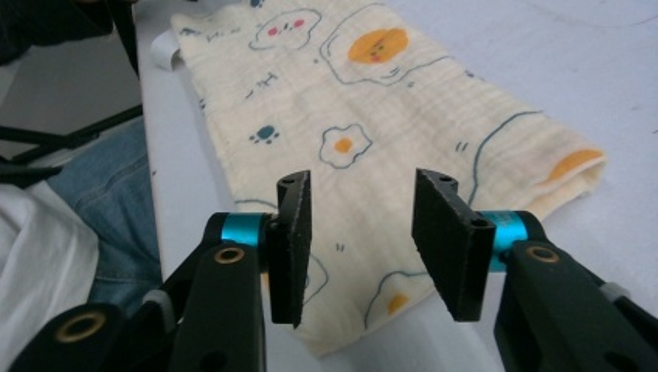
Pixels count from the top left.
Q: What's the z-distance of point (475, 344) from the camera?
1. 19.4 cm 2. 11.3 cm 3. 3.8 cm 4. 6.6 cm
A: 2
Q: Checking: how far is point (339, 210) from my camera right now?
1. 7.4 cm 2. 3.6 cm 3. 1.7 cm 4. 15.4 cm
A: 4
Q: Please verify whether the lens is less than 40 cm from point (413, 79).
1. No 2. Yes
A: 2
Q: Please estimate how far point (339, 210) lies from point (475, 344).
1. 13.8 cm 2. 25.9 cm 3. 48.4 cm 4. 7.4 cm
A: 4
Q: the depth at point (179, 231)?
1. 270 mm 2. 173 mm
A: 2
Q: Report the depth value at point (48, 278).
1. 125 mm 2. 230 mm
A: 2
